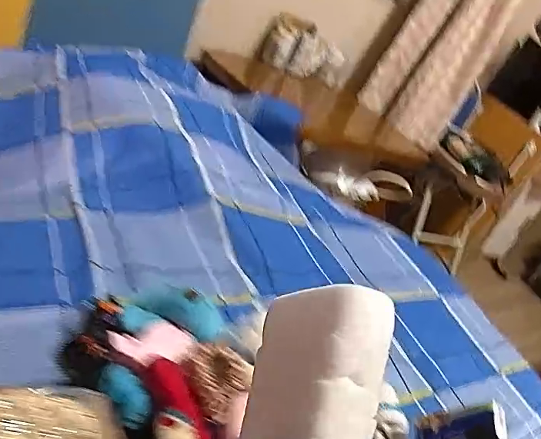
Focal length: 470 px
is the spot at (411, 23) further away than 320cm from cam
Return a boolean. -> False
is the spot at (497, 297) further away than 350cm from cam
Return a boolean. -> False
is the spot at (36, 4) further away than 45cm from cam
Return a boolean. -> True
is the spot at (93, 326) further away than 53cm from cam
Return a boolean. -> False
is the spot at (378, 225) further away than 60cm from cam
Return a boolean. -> True
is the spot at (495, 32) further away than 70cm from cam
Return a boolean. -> True
